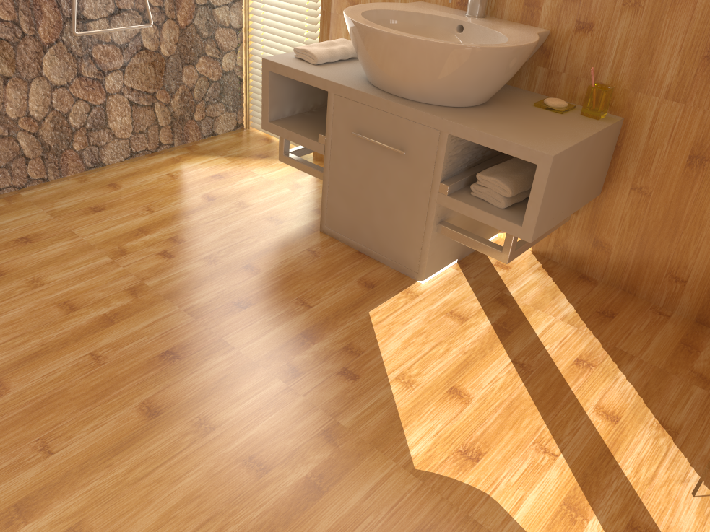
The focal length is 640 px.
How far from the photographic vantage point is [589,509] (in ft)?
4.70

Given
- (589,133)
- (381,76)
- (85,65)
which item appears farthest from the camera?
(85,65)

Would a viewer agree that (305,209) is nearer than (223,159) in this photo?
Yes

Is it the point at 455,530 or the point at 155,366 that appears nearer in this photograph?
the point at 455,530

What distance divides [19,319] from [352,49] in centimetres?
144

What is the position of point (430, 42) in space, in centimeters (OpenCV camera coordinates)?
(21, -63, 179)

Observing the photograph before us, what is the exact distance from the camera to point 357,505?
1390 mm

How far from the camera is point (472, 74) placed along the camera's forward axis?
1.86 m

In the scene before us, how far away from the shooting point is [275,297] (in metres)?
2.02

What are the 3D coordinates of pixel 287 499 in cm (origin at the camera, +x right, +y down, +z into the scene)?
(-15, 51, 139)

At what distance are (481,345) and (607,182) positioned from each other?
2.38ft

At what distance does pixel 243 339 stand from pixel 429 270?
26.9 inches

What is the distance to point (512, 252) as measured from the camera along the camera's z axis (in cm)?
193

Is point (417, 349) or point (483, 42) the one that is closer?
point (417, 349)

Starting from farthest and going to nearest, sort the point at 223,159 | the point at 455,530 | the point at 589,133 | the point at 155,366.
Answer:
the point at 223,159
the point at 589,133
the point at 155,366
the point at 455,530

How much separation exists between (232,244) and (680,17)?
156 cm

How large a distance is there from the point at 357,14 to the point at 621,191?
1033 mm

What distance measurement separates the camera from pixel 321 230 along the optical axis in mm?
2401

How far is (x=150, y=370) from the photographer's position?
1.69 meters

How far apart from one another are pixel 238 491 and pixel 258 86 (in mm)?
2178

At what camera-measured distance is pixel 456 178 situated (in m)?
1.99

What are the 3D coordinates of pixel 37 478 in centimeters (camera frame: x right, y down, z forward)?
(-69, 46, 138)

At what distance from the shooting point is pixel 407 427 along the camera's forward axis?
5.24 feet
